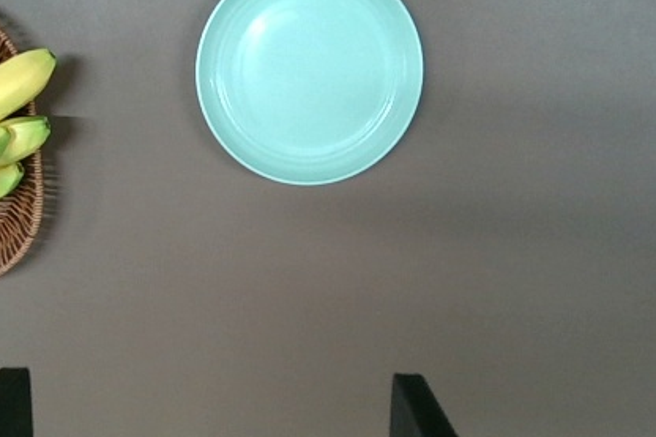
How far is the plate at column 311, row 68 from where the picture was taken? Give it in metres. Answer: roughly 0.555 m
Does the plate at column 311, row 68 sit on the left-hand side of the gripper in this picture? Yes or no? Answer: no
